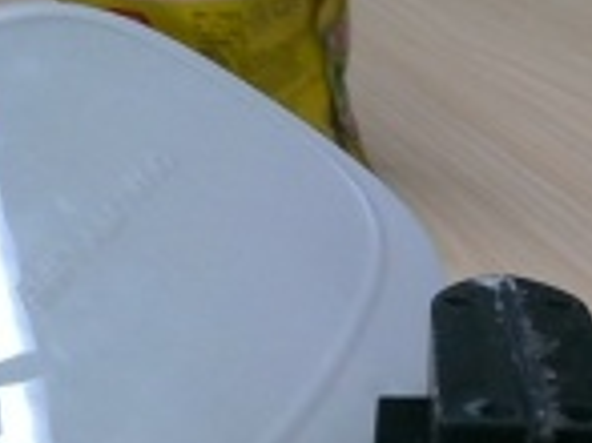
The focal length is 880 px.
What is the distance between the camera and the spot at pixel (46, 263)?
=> 0.128 meters
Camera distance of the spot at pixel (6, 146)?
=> 0.138 meters
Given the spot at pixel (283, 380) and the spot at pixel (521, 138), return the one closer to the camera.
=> the spot at pixel (283, 380)
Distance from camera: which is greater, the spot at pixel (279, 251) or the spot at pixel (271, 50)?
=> the spot at pixel (271, 50)
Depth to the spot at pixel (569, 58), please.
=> 0.412 meters
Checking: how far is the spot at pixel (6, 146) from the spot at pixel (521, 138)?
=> 0.266 meters
